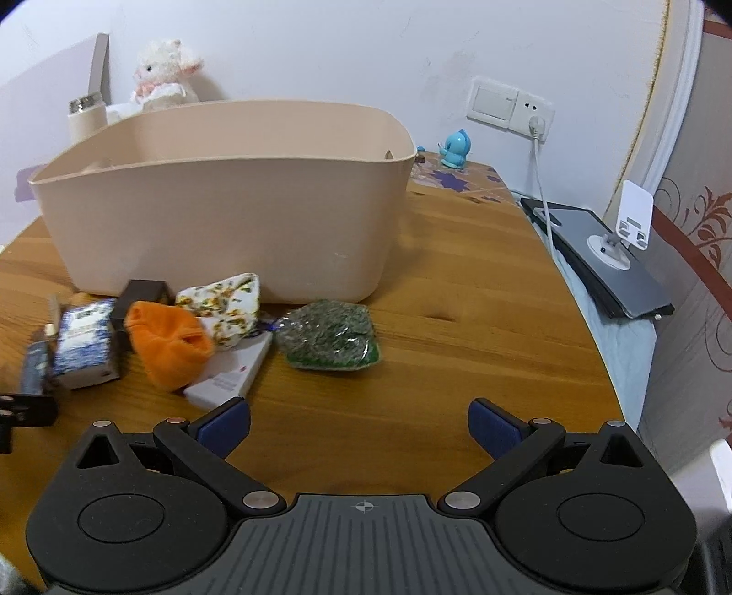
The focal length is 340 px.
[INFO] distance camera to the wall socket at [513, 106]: 52 cm
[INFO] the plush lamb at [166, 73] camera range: 41 cm
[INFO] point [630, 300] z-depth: 42 cm
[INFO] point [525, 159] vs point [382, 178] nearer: point [382, 178]
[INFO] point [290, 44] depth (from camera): 46 cm
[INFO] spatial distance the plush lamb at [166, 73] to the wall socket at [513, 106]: 64 cm
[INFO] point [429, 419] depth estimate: 20 cm
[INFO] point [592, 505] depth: 5 cm
